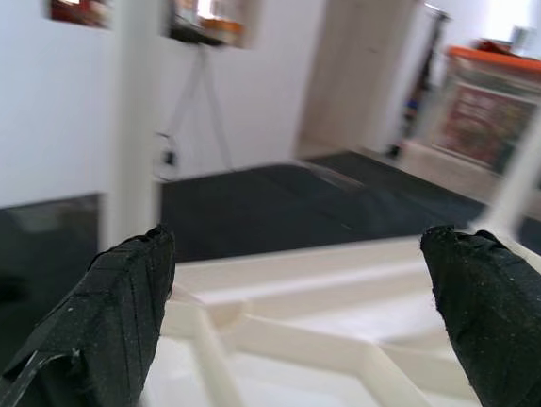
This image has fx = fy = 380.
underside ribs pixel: column 275, row 336
